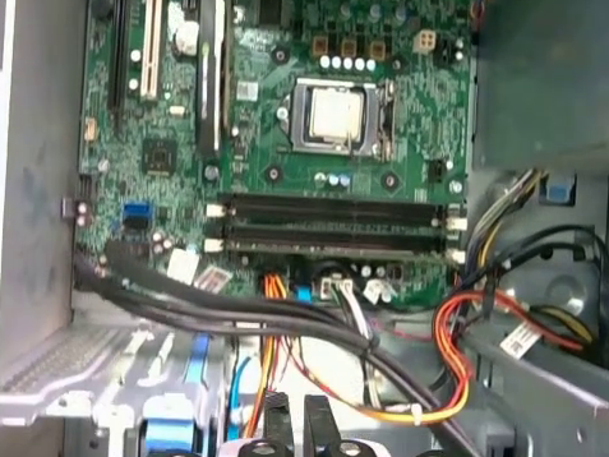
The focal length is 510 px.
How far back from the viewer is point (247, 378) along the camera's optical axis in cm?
26.9

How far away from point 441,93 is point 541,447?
20.9 cm

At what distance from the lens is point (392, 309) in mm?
322

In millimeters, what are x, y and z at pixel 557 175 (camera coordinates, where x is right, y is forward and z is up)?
(169, 349, 36)

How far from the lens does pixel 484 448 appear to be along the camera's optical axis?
0.864 ft

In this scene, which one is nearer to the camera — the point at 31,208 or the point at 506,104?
the point at 31,208

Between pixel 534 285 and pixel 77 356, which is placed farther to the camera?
pixel 534 285

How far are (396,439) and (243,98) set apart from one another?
0.814 feet

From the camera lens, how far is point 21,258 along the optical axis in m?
0.23

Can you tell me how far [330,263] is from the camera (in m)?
0.30

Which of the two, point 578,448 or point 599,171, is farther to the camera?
point 599,171

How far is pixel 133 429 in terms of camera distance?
18.0cm

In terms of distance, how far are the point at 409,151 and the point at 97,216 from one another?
20.0 cm

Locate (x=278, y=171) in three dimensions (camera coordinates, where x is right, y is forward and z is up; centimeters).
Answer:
(-1.6, 31.6, 3.6)

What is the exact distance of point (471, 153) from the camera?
34.4 cm

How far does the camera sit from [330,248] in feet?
0.96

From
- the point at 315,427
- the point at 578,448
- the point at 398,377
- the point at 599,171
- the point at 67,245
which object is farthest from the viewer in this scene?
the point at 599,171

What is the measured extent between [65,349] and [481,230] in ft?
0.83

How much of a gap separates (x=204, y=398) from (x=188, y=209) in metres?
0.14

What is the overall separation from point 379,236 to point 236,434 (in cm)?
14.2

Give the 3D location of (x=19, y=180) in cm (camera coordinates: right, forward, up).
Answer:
(-13.3, 22.5, 2.2)

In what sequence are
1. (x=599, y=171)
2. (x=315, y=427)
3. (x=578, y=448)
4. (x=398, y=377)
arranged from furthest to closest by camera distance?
(x=599, y=171), (x=398, y=377), (x=578, y=448), (x=315, y=427)

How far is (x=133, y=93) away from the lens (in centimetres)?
30.1
